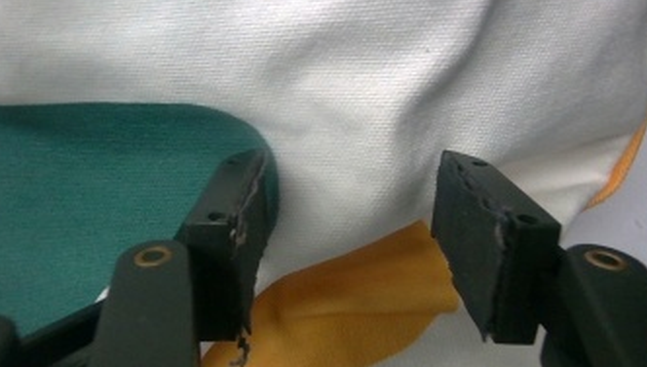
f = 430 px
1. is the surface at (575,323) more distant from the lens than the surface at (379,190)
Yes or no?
No
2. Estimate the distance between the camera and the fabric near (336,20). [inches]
Around 4 inches
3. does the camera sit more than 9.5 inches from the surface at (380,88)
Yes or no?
No
